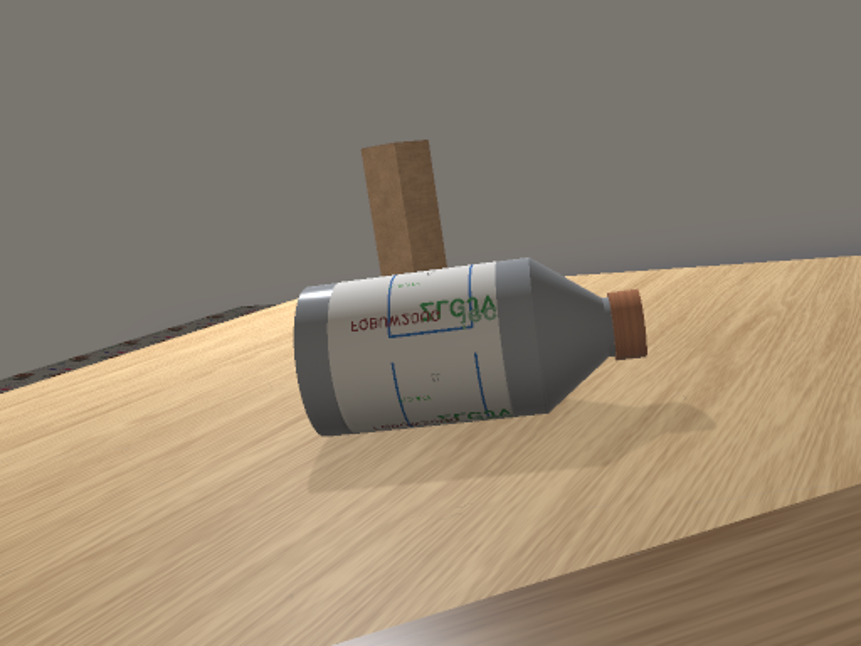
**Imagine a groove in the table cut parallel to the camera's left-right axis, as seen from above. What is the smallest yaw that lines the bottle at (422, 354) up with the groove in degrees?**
8

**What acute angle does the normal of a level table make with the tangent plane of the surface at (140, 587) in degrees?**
90

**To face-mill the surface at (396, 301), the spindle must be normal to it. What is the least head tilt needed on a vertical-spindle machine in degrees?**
40

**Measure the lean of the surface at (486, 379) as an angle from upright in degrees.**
15

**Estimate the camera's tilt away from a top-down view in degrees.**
80

